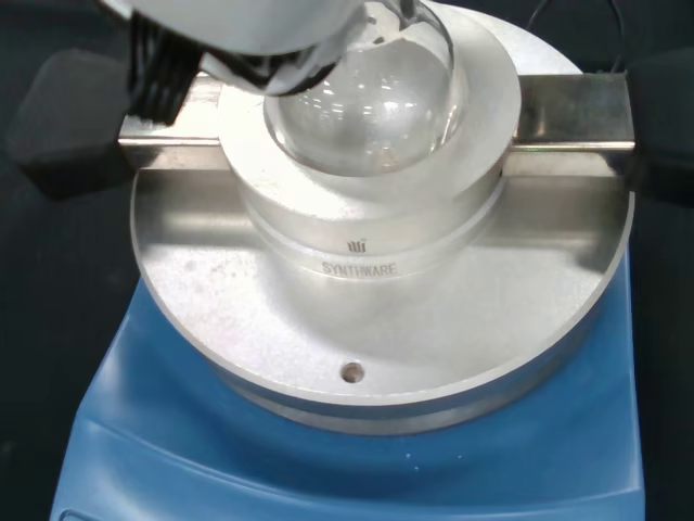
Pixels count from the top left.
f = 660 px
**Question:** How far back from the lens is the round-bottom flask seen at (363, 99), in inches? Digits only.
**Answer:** 5.9

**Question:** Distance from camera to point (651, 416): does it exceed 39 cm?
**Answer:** No.

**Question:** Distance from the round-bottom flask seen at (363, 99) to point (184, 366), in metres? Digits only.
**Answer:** 0.103

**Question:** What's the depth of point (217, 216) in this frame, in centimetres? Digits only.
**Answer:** 19.1

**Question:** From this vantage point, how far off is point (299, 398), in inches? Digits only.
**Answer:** 6.4

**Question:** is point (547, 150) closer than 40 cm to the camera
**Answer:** Yes.

